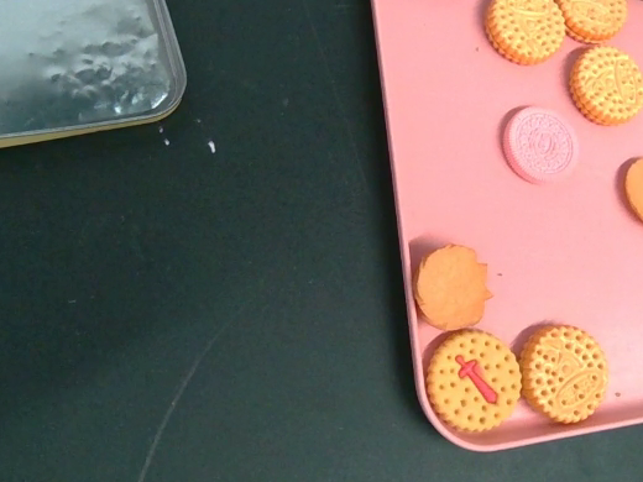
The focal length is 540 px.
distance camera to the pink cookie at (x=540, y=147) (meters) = 0.296
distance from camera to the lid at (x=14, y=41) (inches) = 9.4
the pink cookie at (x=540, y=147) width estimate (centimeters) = 4.2
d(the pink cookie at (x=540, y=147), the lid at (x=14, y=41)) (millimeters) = 262
